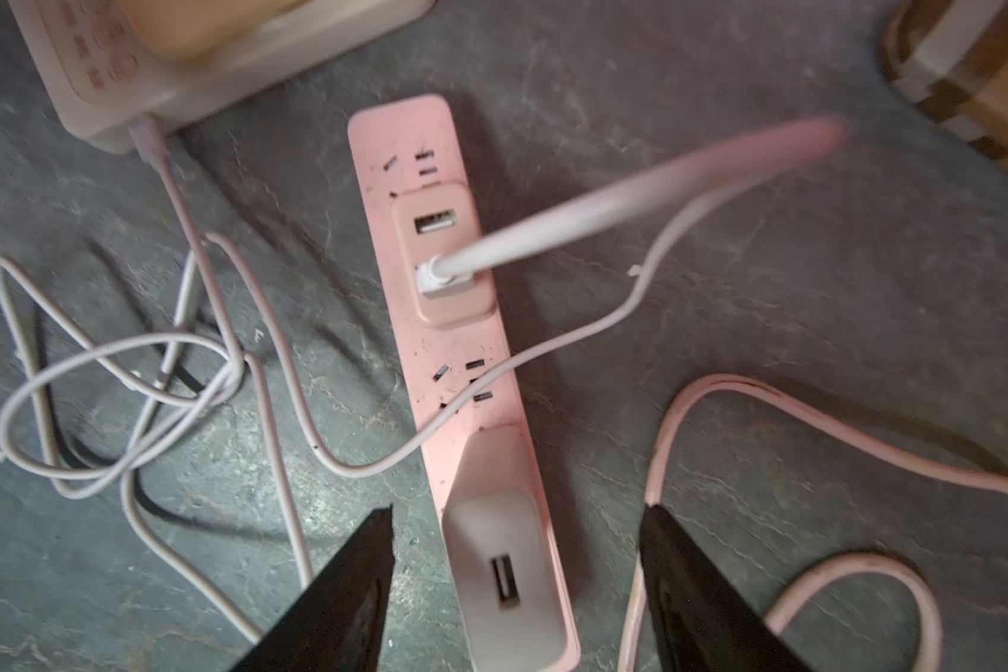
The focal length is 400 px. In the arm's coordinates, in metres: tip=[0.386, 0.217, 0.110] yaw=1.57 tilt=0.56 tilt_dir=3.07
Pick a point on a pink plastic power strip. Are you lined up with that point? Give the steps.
Pink plastic power strip: pixel (417, 137)
Spot straight below the gripper: (511, 519)
Error right in the picture: about -0.039 m
Error up in the picture: about 0.123 m
Picture right, in the arm's axes = (cos(yaw), sin(yaw)) = (cos(1.57), sin(1.57)) = (0.001, 1.000)
Picture up, in the arm's axes = (-sin(yaw), cos(yaw)) = (-1.000, 0.001)
Move = error right * picture right + error up * picture up = -0.039 * (0.001, 1.000) + 0.123 * (-1.000, 0.001) = (-0.123, -0.039) m
Goal = tip + move = (0.386, 0.217) + (-0.123, -0.039) = (0.263, 0.178) m
Length of the move = sqrt((-0.123)^2 + (-0.039)^2) = 0.129 m
Lined up (within 0.02 m)? 0.129 >= 0.02, so no
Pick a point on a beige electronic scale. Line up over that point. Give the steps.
Beige electronic scale: pixel (317, 26)
Spot straight below the gripper: (511, 519)
Error right in the picture: about -0.085 m
Error up in the picture: about 0.173 m
Picture right, in the arm's axes = (cos(yaw), sin(yaw)) = (cos(1.57), sin(1.57)) = (0.001, 1.000)
Picture up, in the arm's axes = (-sin(yaw), cos(yaw)) = (-1.000, 0.001)
Move = error right * picture right + error up * picture up = -0.085 * (0.001, 1.000) + 0.173 * (-1.000, 0.001) = (-0.173, -0.085) m
Goal = tip + move = (0.386, 0.217) + (-0.173, -0.085) = (0.213, 0.132) m
Length of the move = sqrt((-0.173)^2 + (-0.085)^2) = 0.193 m
Lined up before moving (within 0.02 m)? 0.193 >= 0.02, so no
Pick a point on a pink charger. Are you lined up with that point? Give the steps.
Pink charger: pixel (460, 306)
Spot straight below the gripper: (511, 519)
Error right in the picture: about -0.016 m
Error up in the picture: about 0.053 m
Picture right, in the arm's axes = (cos(yaw), sin(yaw)) = (cos(1.57), sin(1.57)) = (0.001, 1.000)
Picture up, in the arm's axes = (-sin(yaw), cos(yaw)) = (-1.000, 0.001)
Move = error right * picture right + error up * picture up = -0.016 * (0.001, 1.000) + 0.053 * (-1.000, 0.001) = (-0.053, -0.016) m
Goal = tip + move = (0.386, 0.217) + (-0.053, -0.016) = (0.333, 0.201) m
Length of the move = sqrt((-0.053)^2 + (-0.016)^2) = 0.055 m
Lined up (within 0.02 m)? 0.055 >= 0.02, so no
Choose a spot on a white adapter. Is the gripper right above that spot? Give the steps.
White adapter: pixel (498, 576)
Spot straight below the gripper: (511, 519)
Error right in the picture: about -0.004 m
Error up in the picture: about -0.014 m
Picture right, in the arm's axes = (cos(yaw), sin(yaw)) = (cos(1.57), sin(1.57)) = (0.001, 1.000)
Picture up, in the arm's axes = (-sin(yaw), cos(yaw)) = (-1.000, 0.001)
Move = error right * picture right + error up * picture up = -0.004 * (0.001, 1.000) + (-0.014) * (-1.000, 0.001) = (0.014, -0.004) m
Goal = tip + move = (0.386, 0.217) + (0.014, -0.004) = (0.400, 0.213) m
Length of the move = sqrt(0.014^2 + (-0.004)^2) = 0.015 m
Lined up (within 0.02 m)? 0.015 < 0.02, so yes
